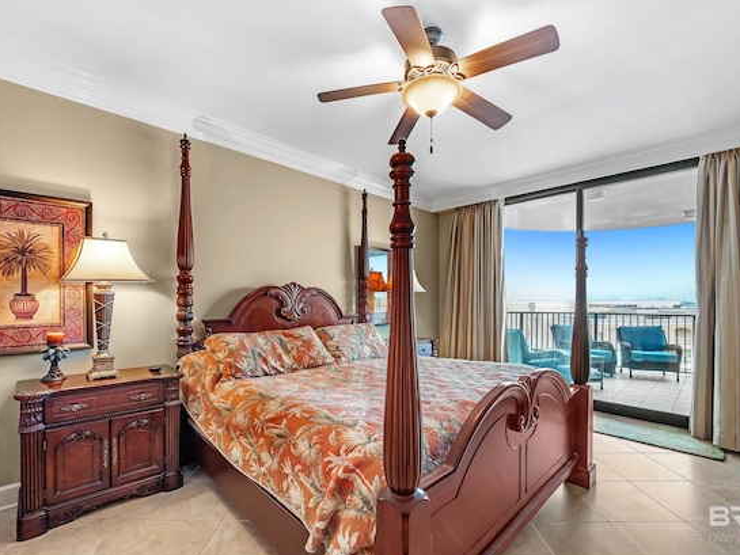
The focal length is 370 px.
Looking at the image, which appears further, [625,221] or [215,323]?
[625,221]

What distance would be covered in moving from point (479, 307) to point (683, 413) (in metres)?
2.20

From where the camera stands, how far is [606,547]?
189 centimetres

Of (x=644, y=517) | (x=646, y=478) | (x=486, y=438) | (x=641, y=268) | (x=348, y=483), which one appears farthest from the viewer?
(x=641, y=268)

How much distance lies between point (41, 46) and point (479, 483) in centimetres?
327

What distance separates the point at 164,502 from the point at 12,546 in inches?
26.5

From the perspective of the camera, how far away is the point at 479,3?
176 cm

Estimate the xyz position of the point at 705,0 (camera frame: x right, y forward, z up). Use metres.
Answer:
(1.58, 1.76, 1.31)

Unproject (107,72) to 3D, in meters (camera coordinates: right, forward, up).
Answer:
(-1.69, 2.35, 1.32)

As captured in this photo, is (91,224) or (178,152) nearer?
(91,224)

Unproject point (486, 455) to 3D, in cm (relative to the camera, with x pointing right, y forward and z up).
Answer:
(50, 161, -77)

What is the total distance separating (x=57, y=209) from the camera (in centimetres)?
230

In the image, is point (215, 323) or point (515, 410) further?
point (215, 323)

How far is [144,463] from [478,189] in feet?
14.5

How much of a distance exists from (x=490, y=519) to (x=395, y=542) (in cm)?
79

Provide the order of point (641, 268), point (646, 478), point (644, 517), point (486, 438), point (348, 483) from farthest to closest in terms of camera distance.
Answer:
point (641, 268) → point (646, 478) → point (644, 517) → point (486, 438) → point (348, 483)

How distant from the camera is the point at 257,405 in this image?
6.33ft

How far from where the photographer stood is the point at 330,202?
4.00 meters

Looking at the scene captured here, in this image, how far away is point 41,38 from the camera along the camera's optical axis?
6.68 ft

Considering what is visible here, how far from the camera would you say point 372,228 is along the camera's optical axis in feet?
14.8

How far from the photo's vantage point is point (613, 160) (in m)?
3.74

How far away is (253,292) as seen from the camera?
322cm

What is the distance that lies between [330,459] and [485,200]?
4.14 m
